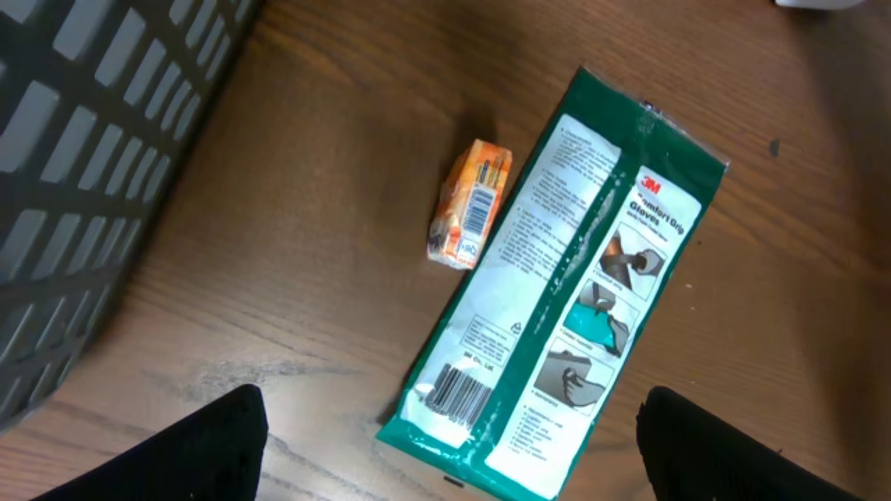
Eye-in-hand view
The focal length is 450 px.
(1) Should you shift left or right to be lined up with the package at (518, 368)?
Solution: right
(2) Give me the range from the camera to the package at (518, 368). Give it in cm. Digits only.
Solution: 31.0
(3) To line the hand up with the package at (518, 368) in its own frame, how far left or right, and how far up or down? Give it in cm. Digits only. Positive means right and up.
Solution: 4.9, -13.6
